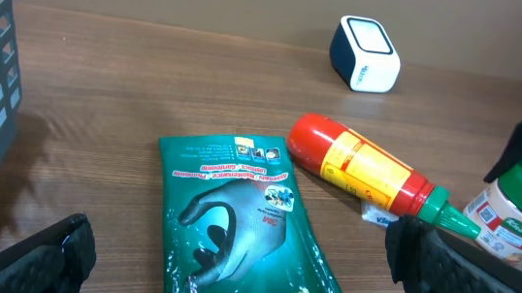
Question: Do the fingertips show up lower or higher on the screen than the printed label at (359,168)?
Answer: lower

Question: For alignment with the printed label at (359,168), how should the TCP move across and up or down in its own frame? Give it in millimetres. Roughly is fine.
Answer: 107 mm right / 100 mm down

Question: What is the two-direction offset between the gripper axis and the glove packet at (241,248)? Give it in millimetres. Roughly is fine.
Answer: 4 mm left / 124 mm down

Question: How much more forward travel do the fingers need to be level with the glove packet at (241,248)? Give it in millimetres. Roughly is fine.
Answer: 103 mm

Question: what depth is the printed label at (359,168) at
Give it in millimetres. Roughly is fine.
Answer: 297 mm

